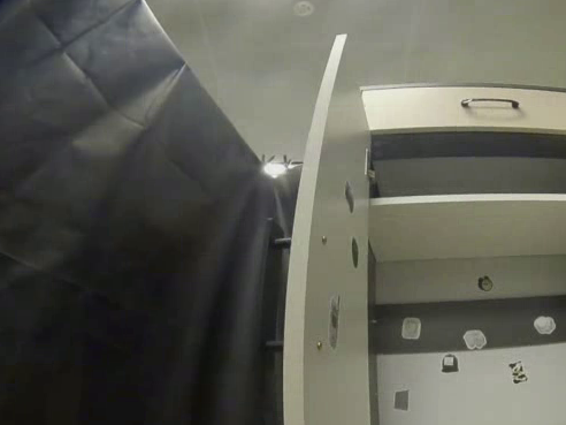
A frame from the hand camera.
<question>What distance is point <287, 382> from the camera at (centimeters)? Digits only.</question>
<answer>21.7</answer>
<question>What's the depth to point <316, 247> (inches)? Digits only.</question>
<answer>11.4</answer>
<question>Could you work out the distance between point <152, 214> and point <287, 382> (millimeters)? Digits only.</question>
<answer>621</answer>
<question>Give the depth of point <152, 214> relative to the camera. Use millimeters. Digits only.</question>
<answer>757</answer>
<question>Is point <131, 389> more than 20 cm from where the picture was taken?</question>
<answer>Yes</answer>
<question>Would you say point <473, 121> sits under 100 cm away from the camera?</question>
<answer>Yes</answer>
